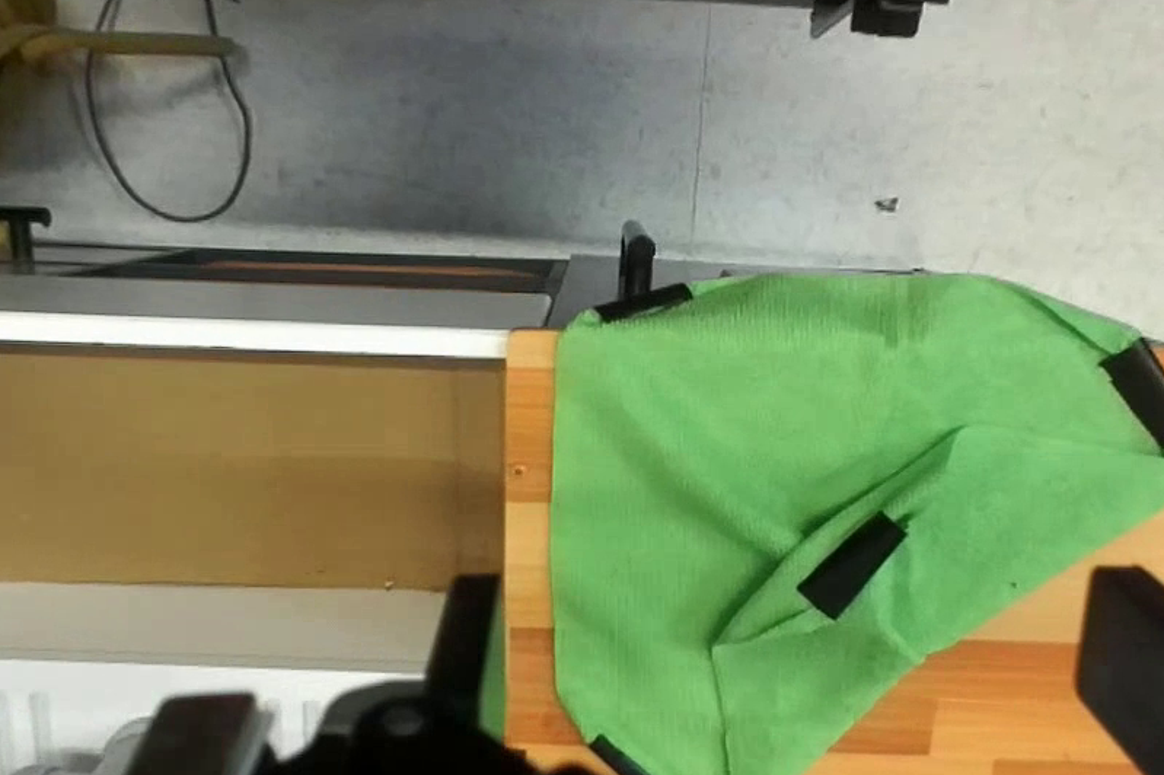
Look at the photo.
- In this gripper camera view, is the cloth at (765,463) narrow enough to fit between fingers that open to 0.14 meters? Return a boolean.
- false
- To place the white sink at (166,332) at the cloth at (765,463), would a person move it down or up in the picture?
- down
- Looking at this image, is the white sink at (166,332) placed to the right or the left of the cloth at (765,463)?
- left
